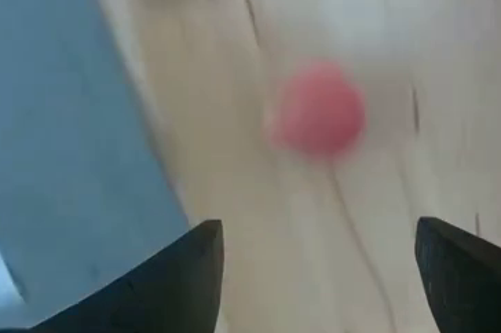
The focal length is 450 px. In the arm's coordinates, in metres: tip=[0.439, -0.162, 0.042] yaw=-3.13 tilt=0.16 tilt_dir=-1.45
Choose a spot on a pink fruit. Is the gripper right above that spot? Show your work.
Pink fruit: at (320, 110)
Going straight down, the gripper lands at: (310, 181)
Error right in the picture ≈ 0.002 m
Error up in the picture ≈ 0.026 m
Picture right, in the arm's axes = (cos(yaw), sin(yaw)) = (cos(-3.13), sin(-3.13)) = (-1.000, -0.012)
Picture up, in the arm's axes = (-sin(yaw), cos(yaw)) = (0.012, -1.000)
Move = error right × picture right + error up × picture up = 0.002 × (-1.000, -0.012) + 0.026 × (0.012, -1.000) = (-0.002, -0.026) m
Target = tip + move = (0.439, -0.162) + (-0.002, -0.026) = (0.437, -0.188) m
Length of the move = √((-0.002)² + (-0.026)²) = 0.026 m
Lined up (within 0.02 m)? 0.026 ≥ 0.02, so no
